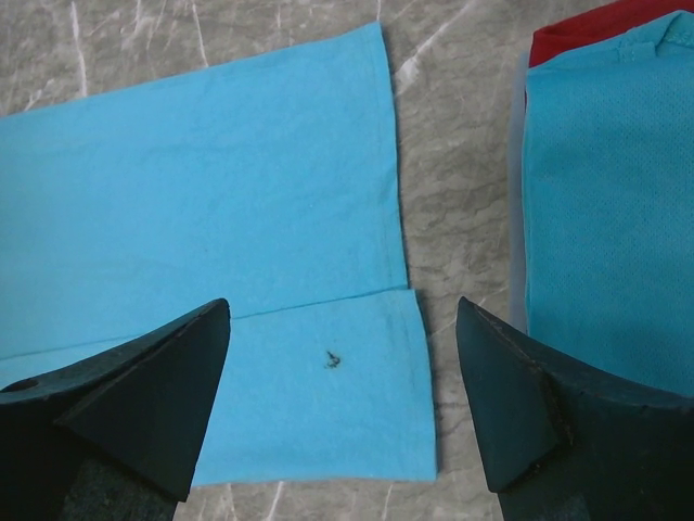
For the fingers to line up with the teal cloth @ (608, 147), the hand should shift 114 millimeters right.
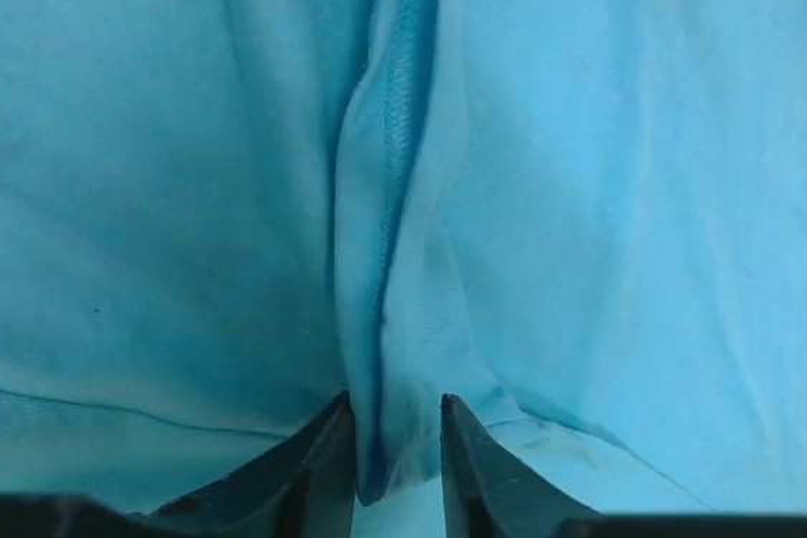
For the fingers to line up with the teal cloth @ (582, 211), the hand should shift 59 millimeters right.
